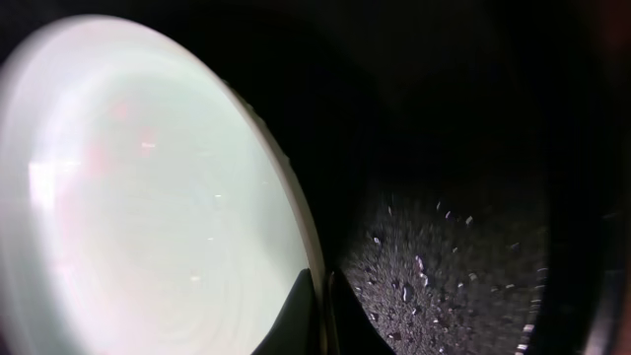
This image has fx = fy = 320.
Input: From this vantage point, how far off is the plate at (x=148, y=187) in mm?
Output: About 153 mm
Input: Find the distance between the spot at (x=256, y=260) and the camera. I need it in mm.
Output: About 146 mm
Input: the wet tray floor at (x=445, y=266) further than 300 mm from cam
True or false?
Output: False
